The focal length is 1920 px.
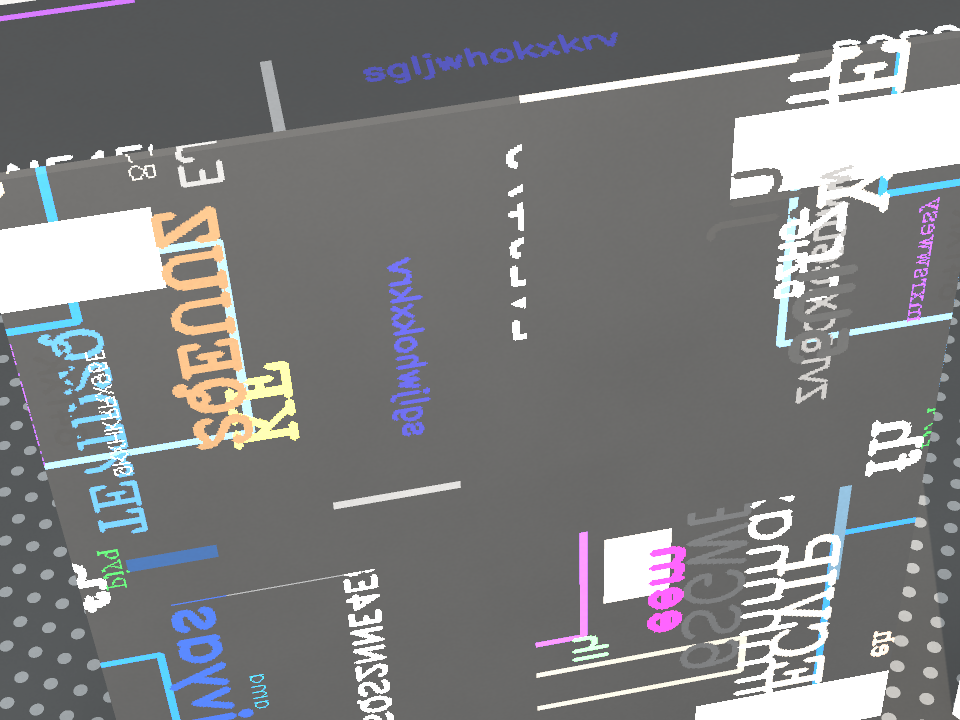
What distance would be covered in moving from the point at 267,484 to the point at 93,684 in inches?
6.13

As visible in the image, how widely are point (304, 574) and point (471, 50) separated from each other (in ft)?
0.359

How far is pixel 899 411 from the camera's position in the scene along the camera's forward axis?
0.361 metres

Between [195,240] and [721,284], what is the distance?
91 mm

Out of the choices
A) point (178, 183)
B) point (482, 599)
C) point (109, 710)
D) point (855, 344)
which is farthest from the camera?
point (109, 710)

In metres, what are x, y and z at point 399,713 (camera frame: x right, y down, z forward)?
(-0.017, 0.073, 0.394)

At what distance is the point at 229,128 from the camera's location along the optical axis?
0.291 metres

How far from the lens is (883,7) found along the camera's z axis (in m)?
0.308

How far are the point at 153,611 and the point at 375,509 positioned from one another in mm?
47

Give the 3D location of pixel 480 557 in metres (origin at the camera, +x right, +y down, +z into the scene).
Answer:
(0.000, 0.038, 0.366)

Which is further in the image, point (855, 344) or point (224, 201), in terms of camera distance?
point (855, 344)

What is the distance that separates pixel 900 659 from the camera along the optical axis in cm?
46.9

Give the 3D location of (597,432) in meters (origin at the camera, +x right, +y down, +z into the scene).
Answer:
(0.021, 0.013, 0.348)

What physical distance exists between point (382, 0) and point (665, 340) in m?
0.077

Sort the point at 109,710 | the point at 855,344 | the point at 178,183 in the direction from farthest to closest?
the point at 109,710 → the point at 855,344 → the point at 178,183

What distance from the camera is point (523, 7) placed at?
1.025 feet

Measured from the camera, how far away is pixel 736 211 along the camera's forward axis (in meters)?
0.319

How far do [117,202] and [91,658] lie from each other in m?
0.215

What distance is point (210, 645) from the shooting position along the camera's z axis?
368 mm

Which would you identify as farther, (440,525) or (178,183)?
(440,525)

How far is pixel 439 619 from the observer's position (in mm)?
376

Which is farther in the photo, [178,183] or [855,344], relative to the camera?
[855,344]

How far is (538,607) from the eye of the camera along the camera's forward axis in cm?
37.9
